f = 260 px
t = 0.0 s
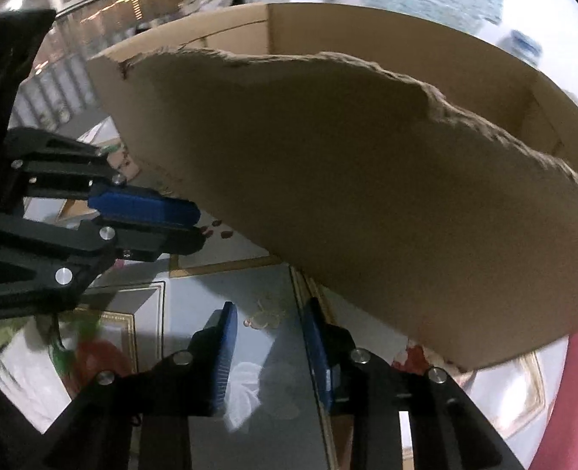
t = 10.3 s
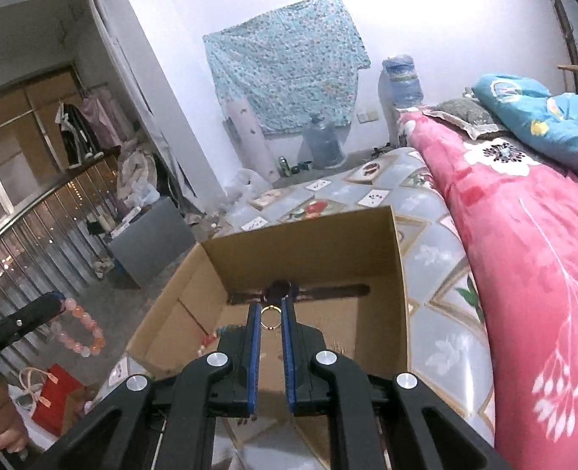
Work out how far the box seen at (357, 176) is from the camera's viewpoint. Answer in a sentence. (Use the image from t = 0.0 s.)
From where the picture was taken, the box seen at (357, 176) is about 6.9 cm away.
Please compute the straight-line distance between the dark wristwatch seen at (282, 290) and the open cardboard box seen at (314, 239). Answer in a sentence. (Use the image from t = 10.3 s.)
The dark wristwatch seen at (282, 290) and the open cardboard box seen at (314, 239) are 9.8 cm apart.
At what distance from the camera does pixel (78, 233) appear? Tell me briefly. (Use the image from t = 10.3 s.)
The depth of pixel (78, 233) is 202.0 cm.
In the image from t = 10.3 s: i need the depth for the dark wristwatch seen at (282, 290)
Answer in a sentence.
The scene depth at the dark wristwatch seen at (282, 290) is 39.4 cm.
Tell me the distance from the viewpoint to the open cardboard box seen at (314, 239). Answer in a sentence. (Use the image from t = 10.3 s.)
From where the picture was taken, the open cardboard box seen at (314, 239) is about 35.3 cm away.
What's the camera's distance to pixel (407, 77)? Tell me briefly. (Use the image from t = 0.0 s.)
The range from the camera to pixel (407, 77) is 4.2 cm.
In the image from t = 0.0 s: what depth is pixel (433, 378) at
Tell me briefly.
The range from the camera to pixel (433, 378) is 6.4 cm.
